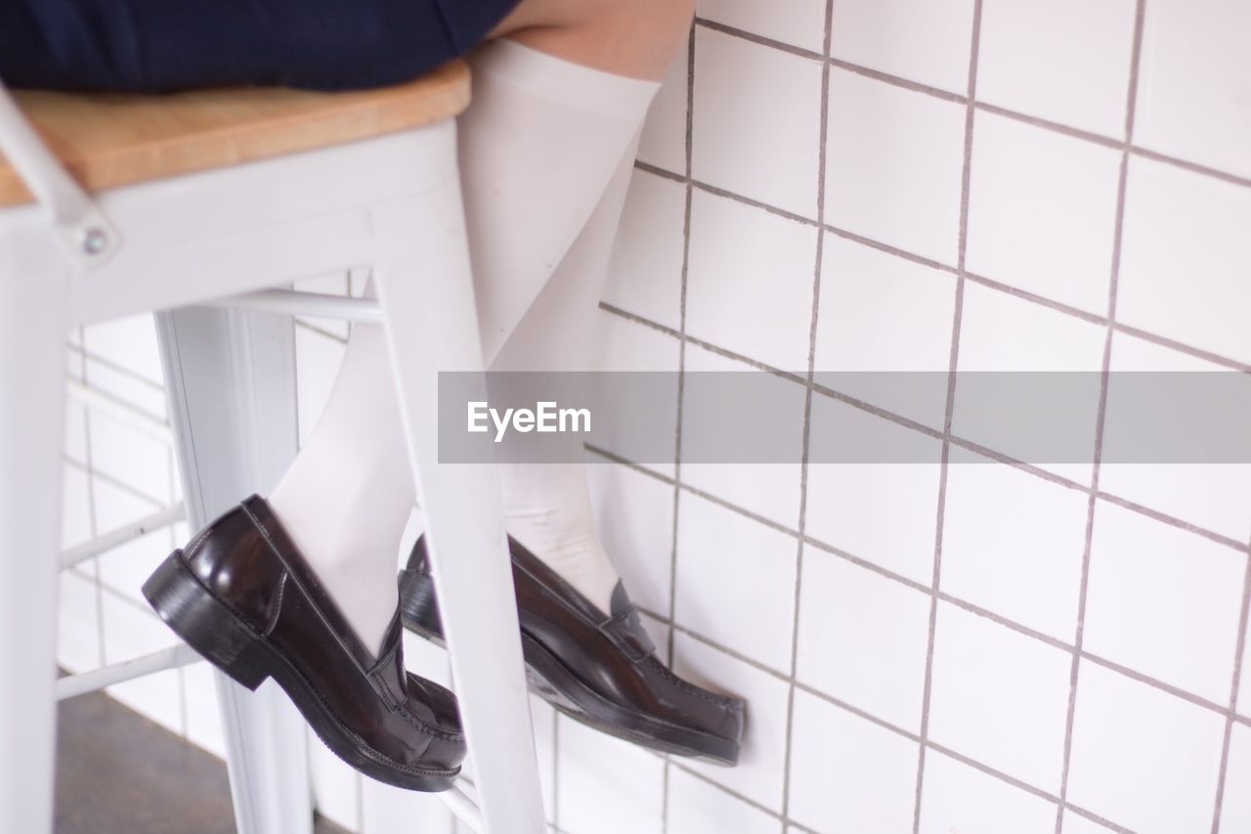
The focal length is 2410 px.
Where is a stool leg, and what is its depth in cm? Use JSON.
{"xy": [463, 489], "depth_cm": 126.4}
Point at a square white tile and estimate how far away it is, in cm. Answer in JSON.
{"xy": [1041, 212], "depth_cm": 136.4}
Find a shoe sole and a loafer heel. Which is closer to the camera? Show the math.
Shoe sole: pixel (570, 687), depth ≈ 152.6 cm
Loafer heel: pixel (205, 623), depth ≈ 132.9 cm
Comparison: 132.9 < 152.6
Closer: loafer heel
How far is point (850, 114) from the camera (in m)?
1.433
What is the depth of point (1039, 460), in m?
1.420
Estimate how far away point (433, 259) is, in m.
1.213
